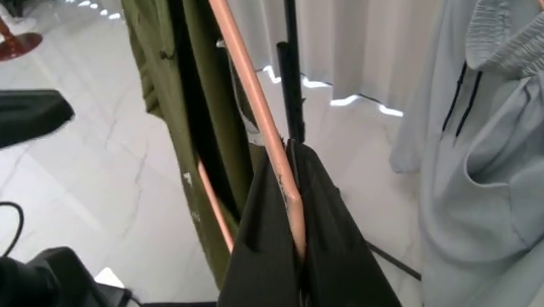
| the point at (19, 76) vs the point at (504, 135) nearer | point at (504, 135) |
| 3D distance between the point at (83, 0) and the point at (484, 232) (meters) | 3.48 |
| camera range to the point at (9, 6) (meters) | 2.75 |
| the point at (484, 232) z-depth (meters) | 0.44 |
| viewer distance to the point at (7, 69) (meters) | 2.36 |
| nearer item, the point at (83, 0) vs the point at (402, 288) | point at (402, 288) |
